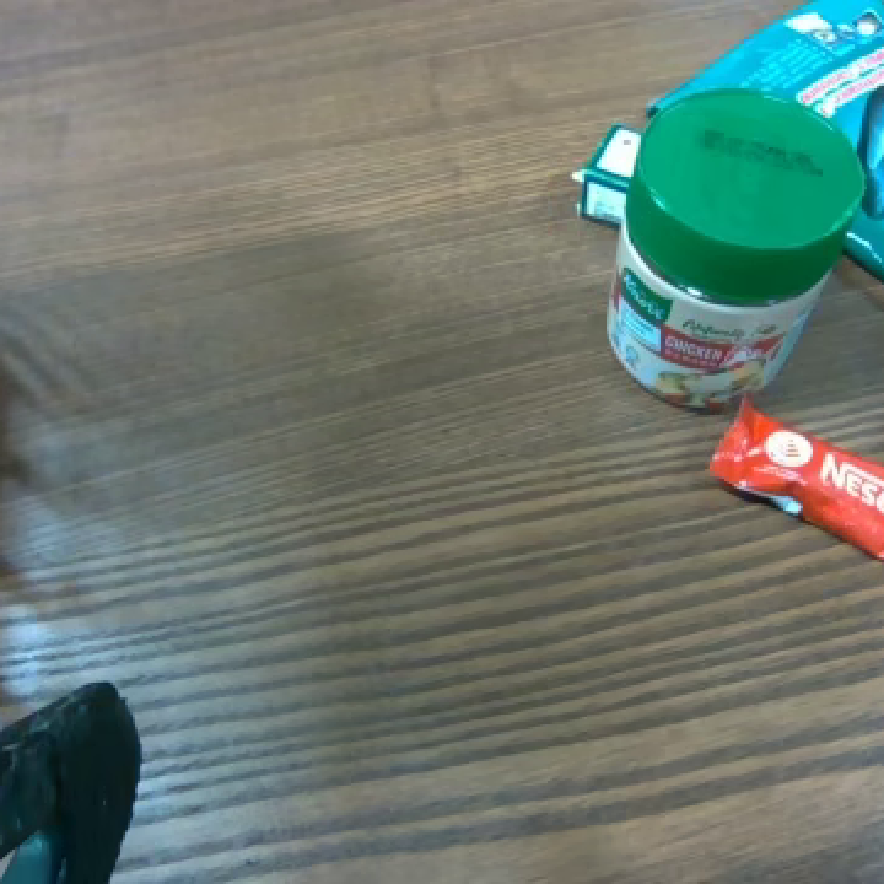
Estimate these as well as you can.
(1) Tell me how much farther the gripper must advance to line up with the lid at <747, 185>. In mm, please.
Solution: around 162 millimeters
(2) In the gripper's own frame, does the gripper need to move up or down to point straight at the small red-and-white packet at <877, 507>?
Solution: down
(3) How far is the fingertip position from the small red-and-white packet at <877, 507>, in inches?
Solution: around 7.5 inches
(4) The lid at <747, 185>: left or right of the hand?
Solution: right
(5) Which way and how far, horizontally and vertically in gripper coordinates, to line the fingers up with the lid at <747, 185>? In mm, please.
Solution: right: 55 millimeters, then up: 39 millimeters
